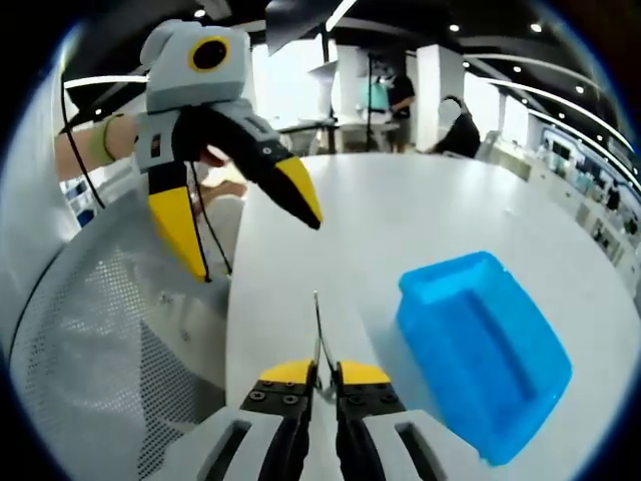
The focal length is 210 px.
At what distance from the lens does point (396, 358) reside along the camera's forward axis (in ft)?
0.530

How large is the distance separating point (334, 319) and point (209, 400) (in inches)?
5.78

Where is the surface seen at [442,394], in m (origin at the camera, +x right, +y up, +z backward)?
(0.090, -0.103, -0.117)

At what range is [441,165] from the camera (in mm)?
590

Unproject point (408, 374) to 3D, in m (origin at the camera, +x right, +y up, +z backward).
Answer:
(0.071, -0.098, -0.149)

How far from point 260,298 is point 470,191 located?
536 mm

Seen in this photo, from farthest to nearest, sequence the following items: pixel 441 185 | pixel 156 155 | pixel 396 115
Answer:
pixel 396 115, pixel 441 185, pixel 156 155

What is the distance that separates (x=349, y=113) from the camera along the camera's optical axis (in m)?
3.176

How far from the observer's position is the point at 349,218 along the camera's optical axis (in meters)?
0.332

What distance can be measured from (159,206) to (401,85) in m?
2.340

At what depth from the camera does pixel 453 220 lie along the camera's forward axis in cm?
32.3

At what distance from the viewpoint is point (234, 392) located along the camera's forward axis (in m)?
0.140

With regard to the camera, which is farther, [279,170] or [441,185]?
[441,185]

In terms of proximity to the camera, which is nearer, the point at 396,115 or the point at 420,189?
the point at 420,189

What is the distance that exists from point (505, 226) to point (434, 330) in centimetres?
36.2

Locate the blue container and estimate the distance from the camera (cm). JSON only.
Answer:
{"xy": [483, 351], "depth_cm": 14.7}

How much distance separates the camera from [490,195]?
1.384 ft

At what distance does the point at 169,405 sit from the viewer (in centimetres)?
10.9
